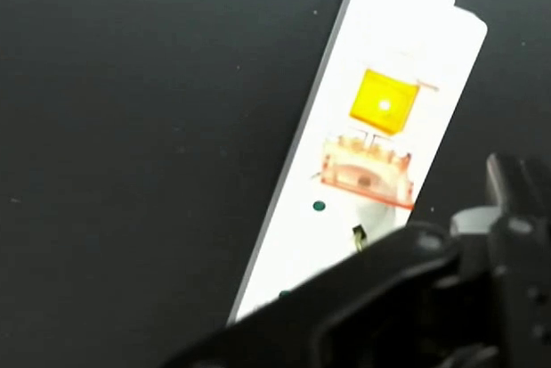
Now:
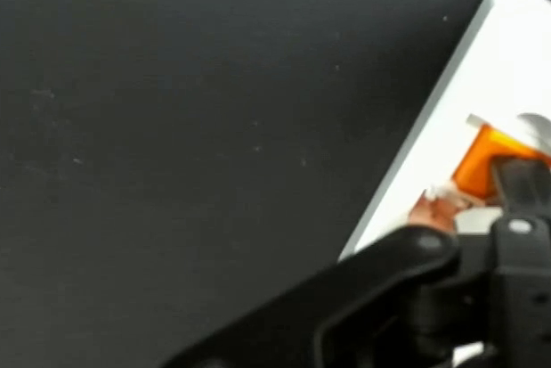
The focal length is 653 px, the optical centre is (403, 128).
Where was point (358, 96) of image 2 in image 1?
[260, 86]
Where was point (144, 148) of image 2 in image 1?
[76, 171]
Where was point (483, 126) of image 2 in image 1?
[366, 73]
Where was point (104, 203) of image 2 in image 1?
[41, 234]
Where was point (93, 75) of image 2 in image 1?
[21, 114]
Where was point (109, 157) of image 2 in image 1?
[42, 188]
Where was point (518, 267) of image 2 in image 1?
on the gripper
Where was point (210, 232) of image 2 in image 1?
[147, 236]
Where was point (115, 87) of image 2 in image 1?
[43, 121]
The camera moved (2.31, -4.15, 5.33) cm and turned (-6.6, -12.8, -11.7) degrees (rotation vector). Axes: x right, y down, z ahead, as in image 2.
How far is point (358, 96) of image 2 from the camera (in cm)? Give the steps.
In image 1: (260, 86)
Lens distortion: small
Without the rotation = (260, 86) rotated by (6.6, 12.8, 11.7) degrees = (425, -2)
Disparity in y = -2 - 96 = -98 px
Pixels from centre = -2 - 128 = -130 px
Depth = (focal length * move down - pixels from centre * move ahead) / disparity = (653 * (-4.15) - (-130) * 5.33) / (-98) = (-2709.95 - (-692.9)) / (-98) = -2017.05 / (-98) = 20.6 cm
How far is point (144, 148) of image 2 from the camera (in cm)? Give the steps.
In image 1: (76, 171)
Lens distortion: small
Without the rotation = (76, 171) rotated by (6.6, 12.8, 11.7) degrees = (247, 47)
Disparity in x = 247 - 144 = 103 px
Pixels from centre = 247 - 403 = -156 px
Depth = (focal length * move right - pixels from centre * move ahead) / disparity = (653 * 2.31 - (-156) * 5.33) / 103 = (1508.43 - (-831.48)) / 103 = 2339.91 / 103 = 22.7 cm
